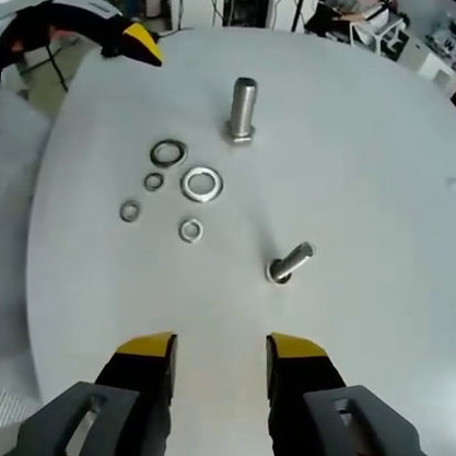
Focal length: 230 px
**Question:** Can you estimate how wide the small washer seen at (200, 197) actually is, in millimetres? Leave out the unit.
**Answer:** 35

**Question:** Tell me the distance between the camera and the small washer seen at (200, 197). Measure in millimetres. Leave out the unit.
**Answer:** 190

